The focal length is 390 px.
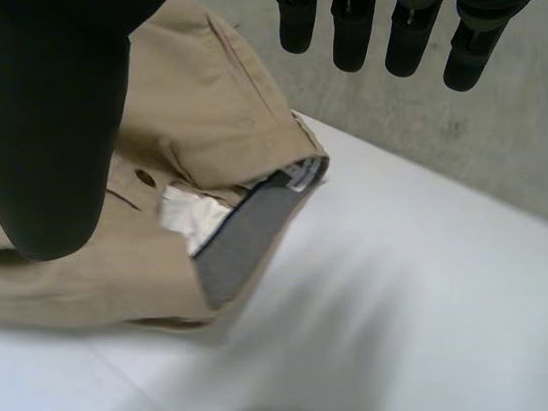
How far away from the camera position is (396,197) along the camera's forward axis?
0.537 m

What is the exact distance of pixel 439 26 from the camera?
0.548 metres

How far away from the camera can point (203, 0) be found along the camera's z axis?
2.421 feet

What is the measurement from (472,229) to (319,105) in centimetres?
32.1

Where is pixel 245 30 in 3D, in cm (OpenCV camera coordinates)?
(-5.2, -31.7, 71.0)

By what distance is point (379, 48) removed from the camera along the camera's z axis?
600 mm

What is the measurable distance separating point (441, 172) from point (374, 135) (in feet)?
0.395

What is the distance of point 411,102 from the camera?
1.965 feet

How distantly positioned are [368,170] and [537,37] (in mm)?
269

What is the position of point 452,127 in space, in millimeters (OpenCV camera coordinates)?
(266, -116, 580)

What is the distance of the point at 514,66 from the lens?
0.515 metres

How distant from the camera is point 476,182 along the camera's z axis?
0.586 metres

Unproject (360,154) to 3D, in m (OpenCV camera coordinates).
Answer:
(0.134, -0.079, 0.609)

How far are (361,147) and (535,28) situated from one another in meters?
0.270

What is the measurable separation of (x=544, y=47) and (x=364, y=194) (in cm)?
29.4

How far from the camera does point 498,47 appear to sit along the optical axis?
1.701 ft

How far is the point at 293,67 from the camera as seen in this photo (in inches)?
26.87

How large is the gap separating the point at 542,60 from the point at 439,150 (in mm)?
172
